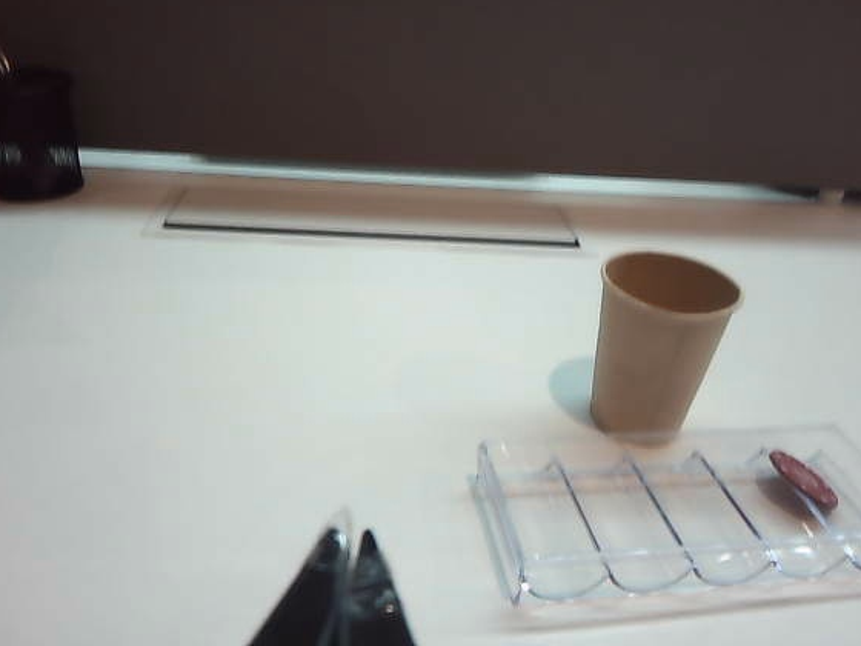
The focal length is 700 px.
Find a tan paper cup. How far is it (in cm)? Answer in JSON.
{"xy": [680, 334], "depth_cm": 35.1}
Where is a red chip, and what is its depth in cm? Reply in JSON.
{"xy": [789, 468], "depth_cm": 36.9}
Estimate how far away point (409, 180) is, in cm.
74.7
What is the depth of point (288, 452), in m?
0.373
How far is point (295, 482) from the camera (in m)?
0.354
